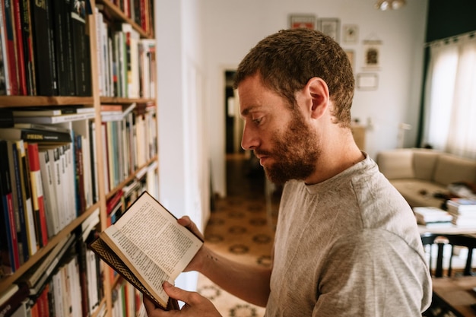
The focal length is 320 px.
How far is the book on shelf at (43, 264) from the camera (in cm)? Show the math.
Edges: (72, 232), (26, 284)
Real size ~ 17.5 cm
Size in the image = sqrt((72 - 26)**2 + (284 - 232)**2) = 69 px
Depth = focal length * real size / size in the image = 320 * 17.5 / 69 = 81.2 cm
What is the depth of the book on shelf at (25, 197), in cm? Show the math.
Edges: (20, 140), (33, 254)
Real size ~ 25.0 cm
Size in the image = sqrt((33 - 20)**2 + (254 - 140)**2) = 115 px
Depth = focal length * real size / size in the image = 320 * 25.0 / 115 = 69.6 cm
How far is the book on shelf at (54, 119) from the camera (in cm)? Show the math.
Edges: (14, 122), (93, 117)
Real size ~ 20.4 cm
Size in the image = sqrt((93 - 14)**2 + (122 - 117)**2) = 79 px
Depth = focal length * real size / size in the image = 320 * 20.4 / 79 = 82.6 cm
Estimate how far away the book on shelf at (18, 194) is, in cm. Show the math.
Edges: (11, 142), (25, 260)
Real size ~ 24.8 cm
Size in the image = sqrt((25 - 11)**2 + (260 - 142)**2) = 119 px
Depth = focal length * real size / size in the image = 320 * 24.8 / 119 = 66.7 cm
